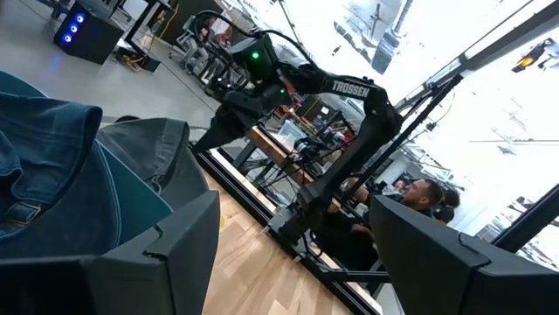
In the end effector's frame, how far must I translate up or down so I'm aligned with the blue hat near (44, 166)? 0.041 meters down
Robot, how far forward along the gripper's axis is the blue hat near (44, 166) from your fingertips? around 0.149 meters
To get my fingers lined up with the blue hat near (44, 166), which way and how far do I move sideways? 0.235 meters left
